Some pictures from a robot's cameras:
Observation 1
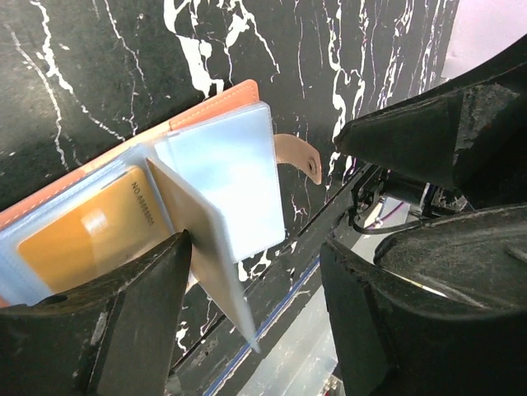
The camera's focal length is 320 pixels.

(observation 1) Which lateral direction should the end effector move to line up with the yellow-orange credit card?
Left
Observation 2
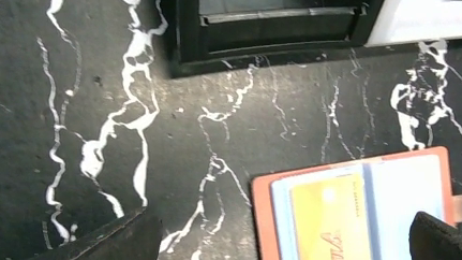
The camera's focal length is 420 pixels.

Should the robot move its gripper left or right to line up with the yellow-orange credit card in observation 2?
Right
